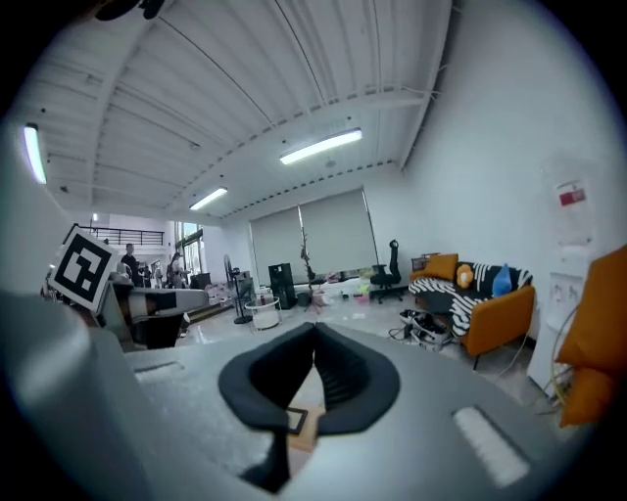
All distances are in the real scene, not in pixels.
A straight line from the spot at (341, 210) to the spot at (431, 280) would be 2.55 m long.
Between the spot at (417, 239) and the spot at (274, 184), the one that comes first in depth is the spot at (417, 239).
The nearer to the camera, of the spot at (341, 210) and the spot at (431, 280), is the spot at (431, 280).
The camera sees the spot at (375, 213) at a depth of 3.27 m.
